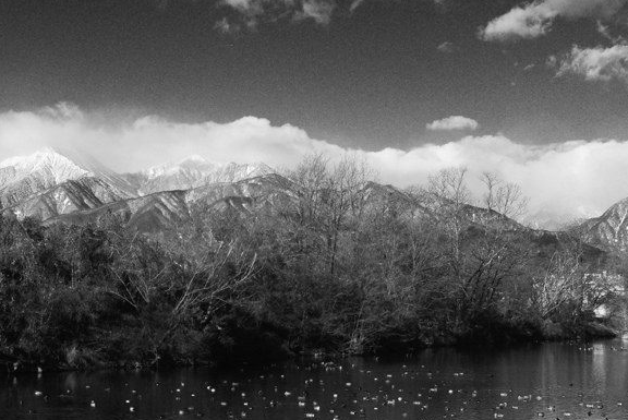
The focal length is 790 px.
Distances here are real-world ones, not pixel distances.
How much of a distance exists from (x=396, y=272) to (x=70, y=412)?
139 feet

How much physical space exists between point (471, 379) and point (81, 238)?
81.0ft

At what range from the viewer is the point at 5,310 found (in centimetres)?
4094

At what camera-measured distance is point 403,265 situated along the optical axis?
237 feet

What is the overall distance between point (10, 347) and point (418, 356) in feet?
107

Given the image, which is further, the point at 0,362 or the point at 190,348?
the point at 190,348

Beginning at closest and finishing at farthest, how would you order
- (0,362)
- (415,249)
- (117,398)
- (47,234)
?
(117,398) → (0,362) → (47,234) → (415,249)

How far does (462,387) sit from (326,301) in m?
23.3

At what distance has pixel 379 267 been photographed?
67.8 meters

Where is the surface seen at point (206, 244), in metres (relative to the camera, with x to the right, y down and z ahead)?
(-7.23, 2.36, 52.90)

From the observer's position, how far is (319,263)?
65.8m

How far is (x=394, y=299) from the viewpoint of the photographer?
65359 mm

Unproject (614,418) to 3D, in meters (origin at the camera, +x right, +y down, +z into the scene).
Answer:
(10.75, 7.51, 29.44)

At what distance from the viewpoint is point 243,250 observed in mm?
54509

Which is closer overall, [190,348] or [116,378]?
[116,378]

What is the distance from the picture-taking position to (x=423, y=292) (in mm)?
69834

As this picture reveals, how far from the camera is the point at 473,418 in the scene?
2873cm

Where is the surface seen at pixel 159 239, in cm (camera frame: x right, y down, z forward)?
(-1063, 204, 5398)

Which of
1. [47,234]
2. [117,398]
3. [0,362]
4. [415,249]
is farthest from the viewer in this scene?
[415,249]

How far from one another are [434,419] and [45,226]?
30451mm

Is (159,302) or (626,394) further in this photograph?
(159,302)

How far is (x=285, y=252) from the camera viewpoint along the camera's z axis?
62.9 metres

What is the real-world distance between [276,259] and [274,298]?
350 cm
